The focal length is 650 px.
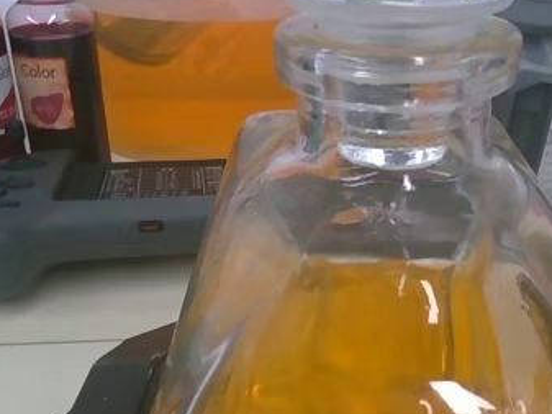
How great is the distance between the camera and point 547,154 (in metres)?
0.257

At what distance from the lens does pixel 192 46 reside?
1.159ft

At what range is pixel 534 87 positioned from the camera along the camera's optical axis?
0.804ft

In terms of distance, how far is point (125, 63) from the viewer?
367mm

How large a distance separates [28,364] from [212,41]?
195mm

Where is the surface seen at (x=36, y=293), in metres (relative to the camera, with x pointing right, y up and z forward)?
(-0.098, -0.036, 0.270)

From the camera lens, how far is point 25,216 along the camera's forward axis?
25.0 centimetres

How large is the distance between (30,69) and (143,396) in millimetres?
275

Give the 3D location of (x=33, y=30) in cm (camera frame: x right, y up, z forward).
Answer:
(-11.0, 8.0, 30.9)

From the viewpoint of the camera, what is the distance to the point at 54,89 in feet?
1.034

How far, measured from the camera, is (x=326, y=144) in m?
0.080

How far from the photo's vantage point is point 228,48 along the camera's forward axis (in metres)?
0.355

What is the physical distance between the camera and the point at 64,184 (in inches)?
11.32

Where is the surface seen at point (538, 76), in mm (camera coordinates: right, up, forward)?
(100, 50, 244)
